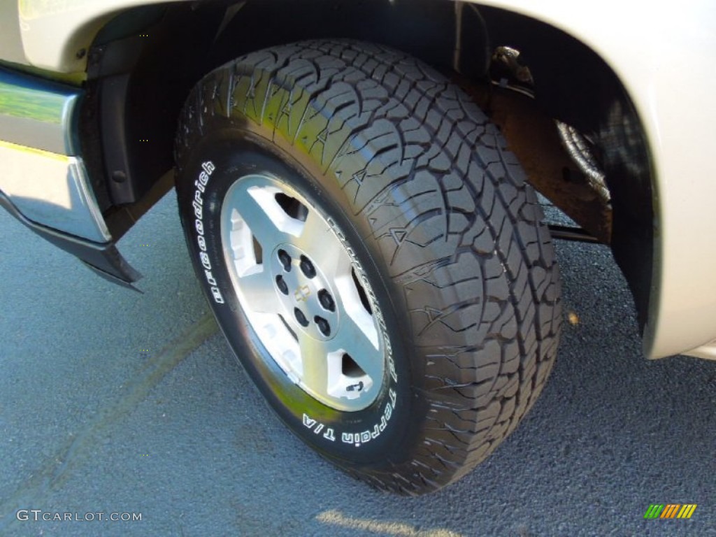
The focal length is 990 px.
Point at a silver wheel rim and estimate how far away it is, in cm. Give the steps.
Pixel: (302, 293)
Edges: (242, 177), (364, 407)
Size in the image = sqrt((364 - 242)**2 + (407 - 177)**2) = 260 px
Actual size ~ 47.3 cm
Depth = focal length * actual size / size in the image = 990 * 47.3 / 260 = 180.1 cm
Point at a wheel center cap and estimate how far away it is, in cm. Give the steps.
Pixel: (304, 293)
Edges: (279, 244), (328, 339)
Size in the image = sqrt((328 - 279)**2 + (339 - 244)**2) = 107 px
Actual size ~ 19.4 cm
Depth = focal length * actual size / size in the image = 990 * 19.4 / 107 = 179.5 cm
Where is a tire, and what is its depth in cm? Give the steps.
Pixel: (376, 252)
Edges: (258, 52), (480, 459)
Size in the image = sqrt((480 - 258)**2 + (459 - 52)**2) = 464 px
Actual size ~ 73.5 cm
Depth = focal length * actual size / size in the image = 990 * 73.5 / 464 = 156.8 cm
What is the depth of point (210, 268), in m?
1.99
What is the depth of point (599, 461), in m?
1.91
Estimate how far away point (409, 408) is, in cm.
160.9
